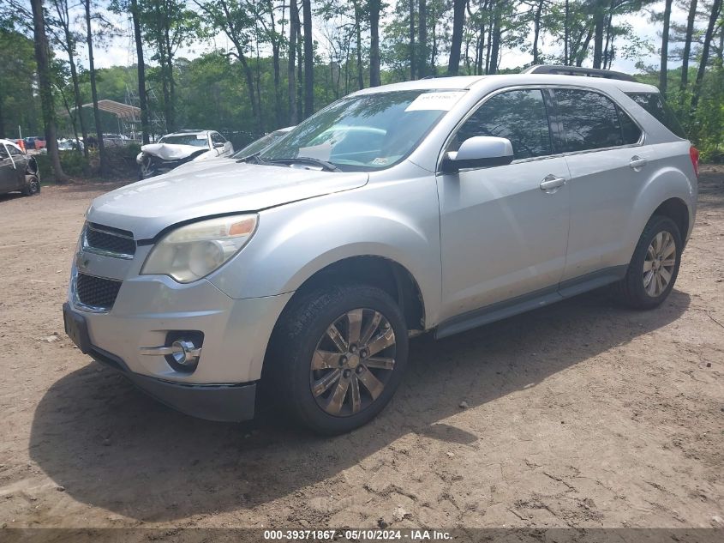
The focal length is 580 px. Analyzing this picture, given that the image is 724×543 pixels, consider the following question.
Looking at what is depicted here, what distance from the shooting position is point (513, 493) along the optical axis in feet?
8.64

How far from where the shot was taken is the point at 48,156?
22.8 m

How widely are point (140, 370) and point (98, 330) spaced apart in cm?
32

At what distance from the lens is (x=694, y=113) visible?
65.8ft

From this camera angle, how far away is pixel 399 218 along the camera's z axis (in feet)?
10.5

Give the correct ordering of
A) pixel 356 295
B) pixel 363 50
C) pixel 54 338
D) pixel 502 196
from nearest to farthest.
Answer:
pixel 356 295, pixel 502 196, pixel 54 338, pixel 363 50

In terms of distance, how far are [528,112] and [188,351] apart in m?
2.78

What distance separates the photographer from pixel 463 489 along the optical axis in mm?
2674

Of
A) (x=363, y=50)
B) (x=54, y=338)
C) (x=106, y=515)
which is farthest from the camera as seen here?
(x=363, y=50)

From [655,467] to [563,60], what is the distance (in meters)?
31.1

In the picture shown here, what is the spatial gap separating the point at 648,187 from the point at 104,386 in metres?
4.25

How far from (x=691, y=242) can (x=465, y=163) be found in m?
5.79

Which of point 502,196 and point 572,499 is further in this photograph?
point 502,196

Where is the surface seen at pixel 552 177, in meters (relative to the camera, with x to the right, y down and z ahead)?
(1.29, -0.64, 3.95)

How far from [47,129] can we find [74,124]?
21.7 feet

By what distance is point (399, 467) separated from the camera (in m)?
2.84

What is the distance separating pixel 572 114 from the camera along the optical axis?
14.1ft

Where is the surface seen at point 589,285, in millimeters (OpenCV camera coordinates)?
(1727, 104, 4441)

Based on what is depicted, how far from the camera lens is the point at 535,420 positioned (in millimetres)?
3279

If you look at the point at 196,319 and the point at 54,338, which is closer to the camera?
the point at 196,319

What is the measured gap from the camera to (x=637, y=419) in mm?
3283

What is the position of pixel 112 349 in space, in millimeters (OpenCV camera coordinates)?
(-1223, 382, 2863)

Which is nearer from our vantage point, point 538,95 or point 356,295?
point 356,295
